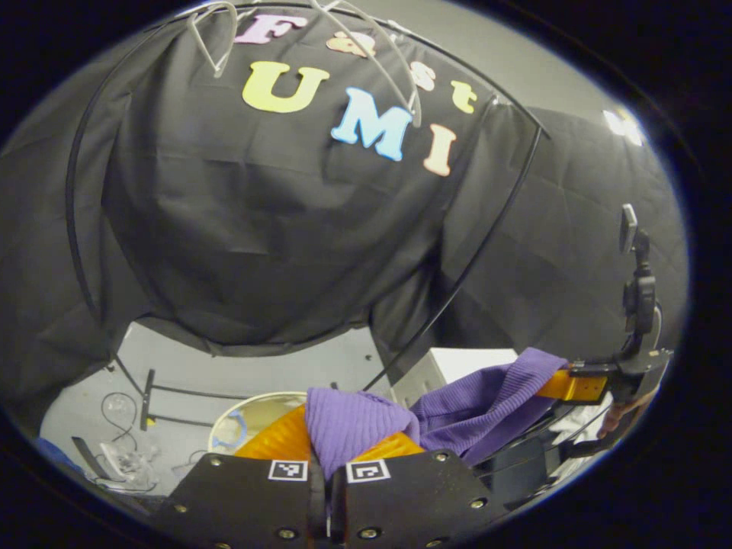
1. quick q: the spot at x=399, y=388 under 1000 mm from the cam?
yes
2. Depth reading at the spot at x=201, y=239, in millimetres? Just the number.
729
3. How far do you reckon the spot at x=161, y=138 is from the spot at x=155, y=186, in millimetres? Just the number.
202
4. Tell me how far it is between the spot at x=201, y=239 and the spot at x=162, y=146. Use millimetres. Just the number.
432
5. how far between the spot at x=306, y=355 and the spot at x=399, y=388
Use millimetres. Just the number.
731
